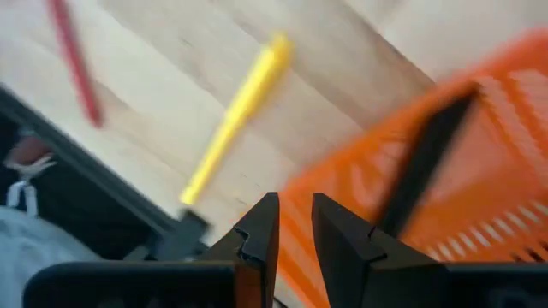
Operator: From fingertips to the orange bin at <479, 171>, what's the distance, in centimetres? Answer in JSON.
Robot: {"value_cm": 12.4}
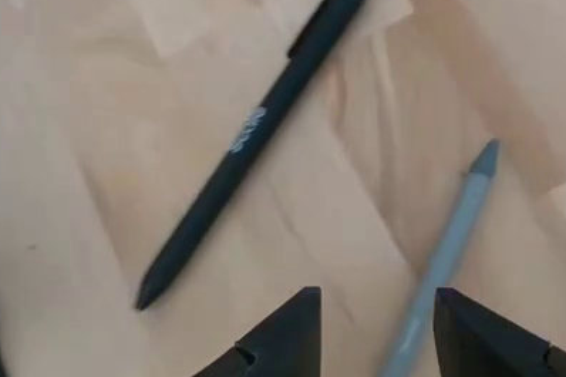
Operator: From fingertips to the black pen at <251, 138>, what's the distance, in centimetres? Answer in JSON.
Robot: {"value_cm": 8.2}
